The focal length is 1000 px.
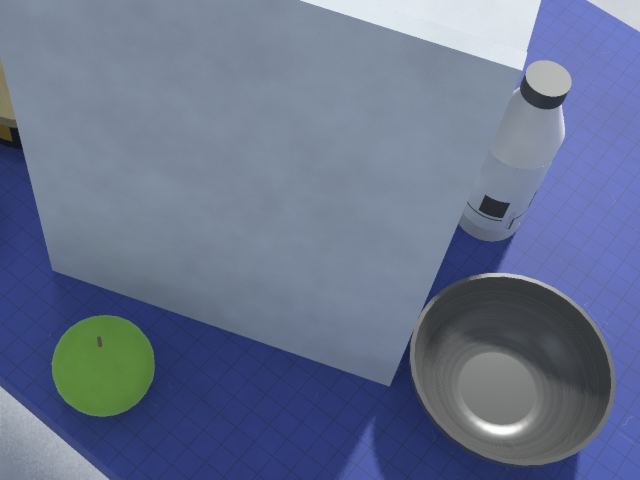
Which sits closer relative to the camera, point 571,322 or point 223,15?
point 223,15

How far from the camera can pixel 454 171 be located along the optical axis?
0.473 meters

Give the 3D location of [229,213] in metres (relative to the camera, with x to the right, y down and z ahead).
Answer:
(-0.052, -0.015, 0.567)

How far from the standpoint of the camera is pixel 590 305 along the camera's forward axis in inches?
28.93

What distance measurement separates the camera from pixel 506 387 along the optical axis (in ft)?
2.258

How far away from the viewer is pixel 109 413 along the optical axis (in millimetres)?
624

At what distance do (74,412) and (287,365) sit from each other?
0.144 m

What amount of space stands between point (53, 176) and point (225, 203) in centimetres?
11.3

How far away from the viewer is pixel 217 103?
48.8 cm

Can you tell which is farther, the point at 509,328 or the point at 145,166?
the point at 509,328

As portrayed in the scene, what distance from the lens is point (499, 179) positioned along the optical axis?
69.1 centimetres

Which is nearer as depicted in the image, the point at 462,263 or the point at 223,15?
the point at 223,15

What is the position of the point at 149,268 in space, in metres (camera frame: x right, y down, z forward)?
(-0.112, 0.019, 0.653)

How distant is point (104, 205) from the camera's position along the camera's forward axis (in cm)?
60.4

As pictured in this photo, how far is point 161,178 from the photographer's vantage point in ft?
1.836

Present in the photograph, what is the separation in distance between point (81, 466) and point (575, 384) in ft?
2.997

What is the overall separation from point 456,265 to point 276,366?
159 millimetres
